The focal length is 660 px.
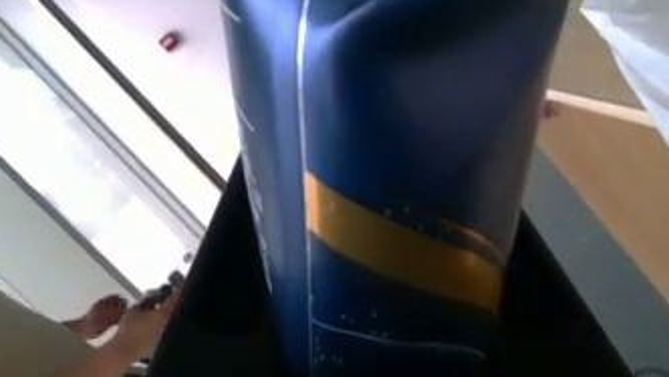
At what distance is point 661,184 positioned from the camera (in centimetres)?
113.8

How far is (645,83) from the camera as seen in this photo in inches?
15.48

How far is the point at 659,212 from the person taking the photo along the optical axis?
3.789 ft

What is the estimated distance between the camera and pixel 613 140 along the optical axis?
111.0 cm

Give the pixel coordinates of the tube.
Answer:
[395,61]
